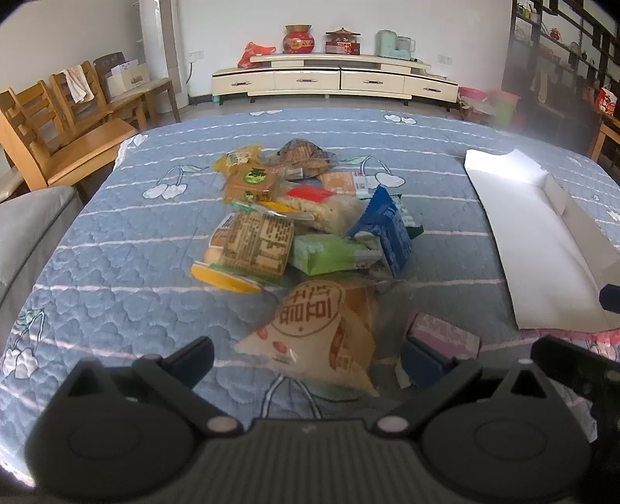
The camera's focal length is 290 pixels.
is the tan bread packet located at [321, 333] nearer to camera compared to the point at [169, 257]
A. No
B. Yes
B

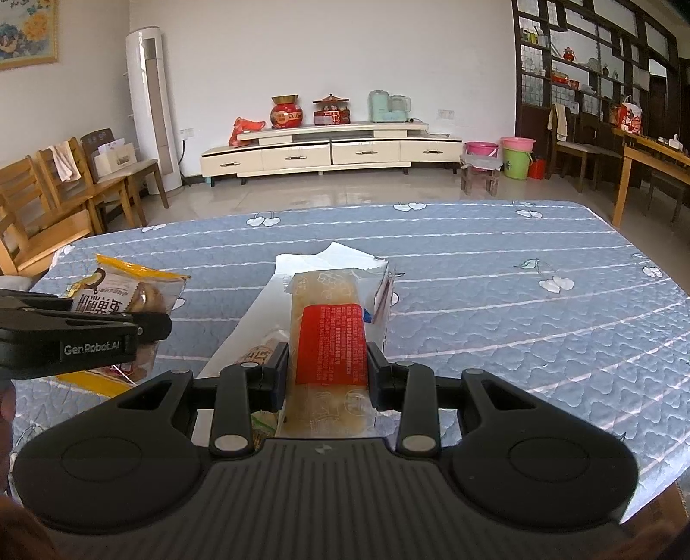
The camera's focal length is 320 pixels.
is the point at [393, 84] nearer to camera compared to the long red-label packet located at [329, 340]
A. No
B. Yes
A

